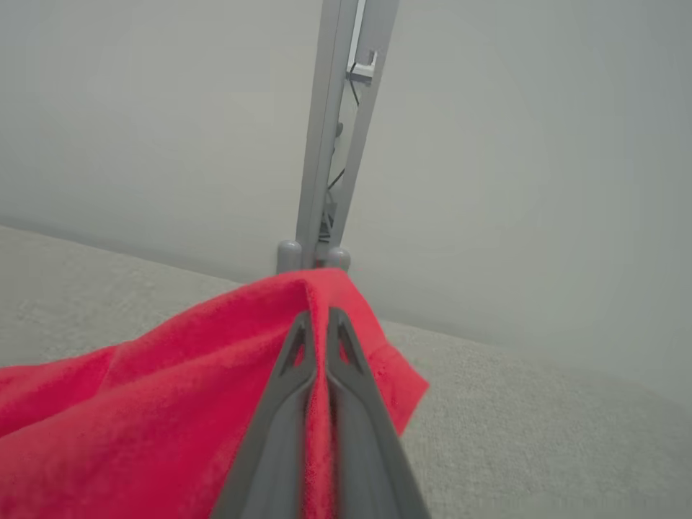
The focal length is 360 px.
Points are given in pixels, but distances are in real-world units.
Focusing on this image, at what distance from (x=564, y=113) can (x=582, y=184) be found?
0.283 ft

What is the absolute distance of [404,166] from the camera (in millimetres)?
459

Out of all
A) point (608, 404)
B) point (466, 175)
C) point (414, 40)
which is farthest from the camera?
point (466, 175)

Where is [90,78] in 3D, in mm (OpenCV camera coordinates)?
(-320, -227, 429)

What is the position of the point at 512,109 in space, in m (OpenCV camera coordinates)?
(0.176, -0.159, 0.406)

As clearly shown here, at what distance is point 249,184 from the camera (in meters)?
0.49

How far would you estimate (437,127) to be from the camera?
0.43 metres

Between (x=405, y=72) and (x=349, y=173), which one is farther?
(x=349, y=173)

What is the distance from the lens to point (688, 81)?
0.36m

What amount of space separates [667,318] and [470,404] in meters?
0.44

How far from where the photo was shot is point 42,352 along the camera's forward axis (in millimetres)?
189

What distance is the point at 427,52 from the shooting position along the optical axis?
39.2 cm

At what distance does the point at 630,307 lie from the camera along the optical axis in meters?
0.50

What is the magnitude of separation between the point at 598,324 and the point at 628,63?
338 mm

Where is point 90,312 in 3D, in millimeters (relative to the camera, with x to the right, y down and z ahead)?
(-174, 35, 223)

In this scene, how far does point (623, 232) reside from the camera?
1.475ft

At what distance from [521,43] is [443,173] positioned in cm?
14.4

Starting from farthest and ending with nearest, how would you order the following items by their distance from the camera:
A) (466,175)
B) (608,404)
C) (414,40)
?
(466,175), (414,40), (608,404)

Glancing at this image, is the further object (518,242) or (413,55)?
(518,242)

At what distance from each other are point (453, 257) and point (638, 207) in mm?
211

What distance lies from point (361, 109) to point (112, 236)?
44.8cm

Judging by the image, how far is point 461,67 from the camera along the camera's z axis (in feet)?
1.29

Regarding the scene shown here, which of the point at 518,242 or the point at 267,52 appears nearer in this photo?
the point at 267,52
